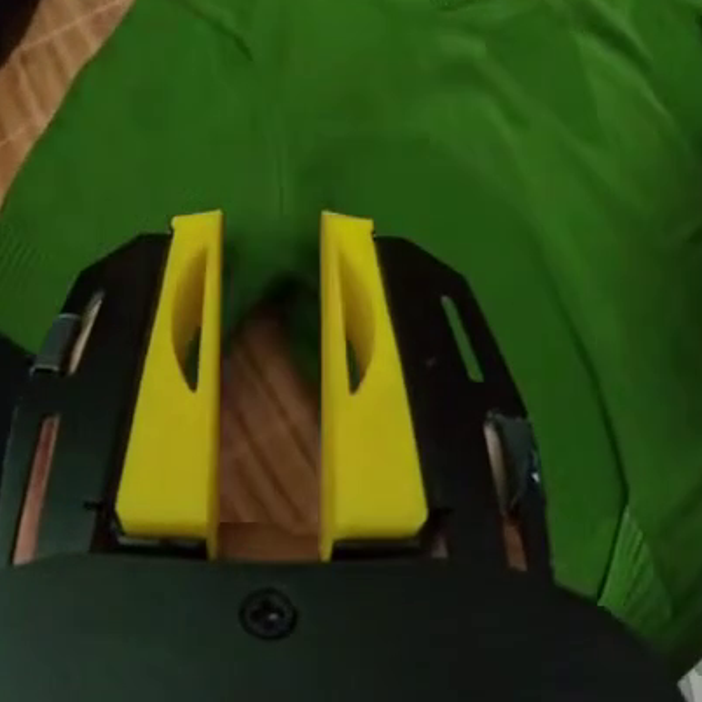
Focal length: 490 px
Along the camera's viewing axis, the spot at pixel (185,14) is 0.23 m out.
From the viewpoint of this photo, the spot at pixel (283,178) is 0.25 m away.
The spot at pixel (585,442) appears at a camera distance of 0.31 m.
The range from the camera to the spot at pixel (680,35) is 0.33 m.
